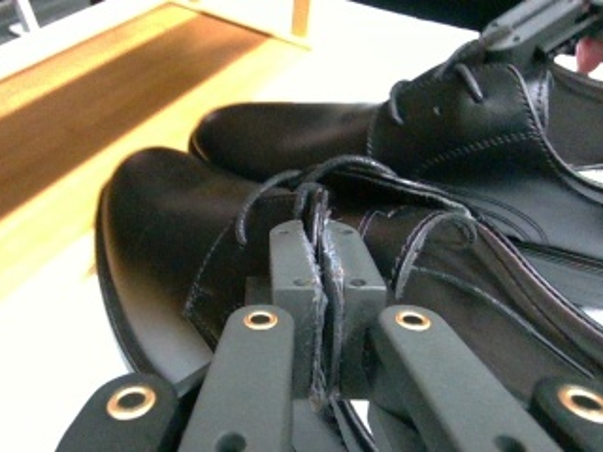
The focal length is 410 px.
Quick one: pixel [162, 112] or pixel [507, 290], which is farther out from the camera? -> Comparing pixel [507, 290] with pixel [162, 112], the object at greater depth is pixel [162, 112].
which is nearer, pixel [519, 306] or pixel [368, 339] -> Of pixel [519, 306] and pixel [368, 339], nearest the camera position is pixel [368, 339].
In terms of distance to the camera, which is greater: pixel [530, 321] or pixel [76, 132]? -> Between pixel [530, 321] and pixel [76, 132], the one lying at greater depth is pixel [76, 132].
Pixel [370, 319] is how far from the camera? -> The z-distance from the camera to pixel [370, 319] is 8.2 cm.
